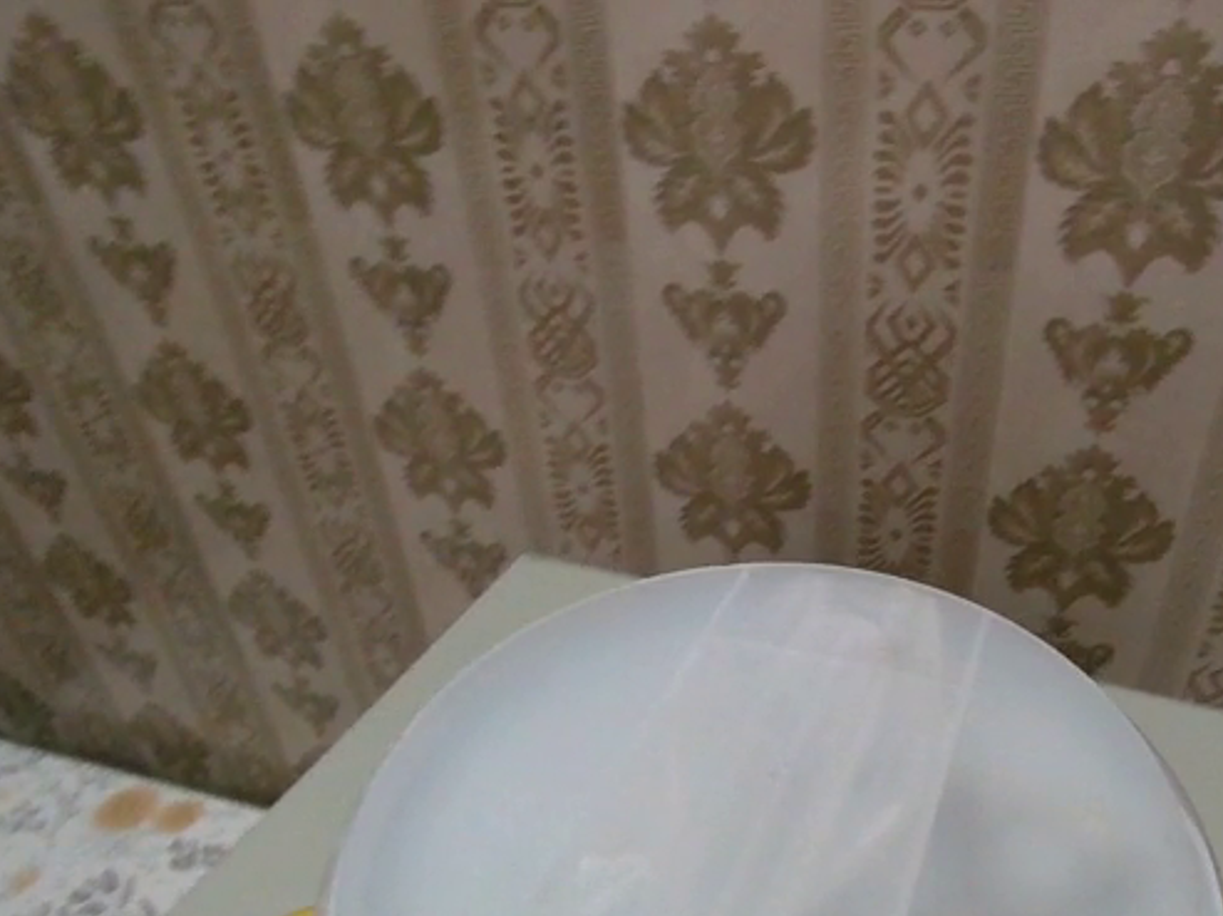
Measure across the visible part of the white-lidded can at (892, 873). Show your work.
Physical size ≈ 7.1 cm
Opposite edges: (333, 873), (1216, 873)
Apparent size = 1216 - 333 = 883 px
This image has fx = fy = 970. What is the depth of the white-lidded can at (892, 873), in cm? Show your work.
Depth = focal length * physical size / apparent size = 970 * 7.1 / 883 = 7.8 cm
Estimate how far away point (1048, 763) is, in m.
0.084
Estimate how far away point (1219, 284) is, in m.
0.308
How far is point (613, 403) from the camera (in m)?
0.404
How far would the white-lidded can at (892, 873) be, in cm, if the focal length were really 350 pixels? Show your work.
Depth = focal length * physical size / apparent size = 350 * 7.1 / 883 = 2.8 cm
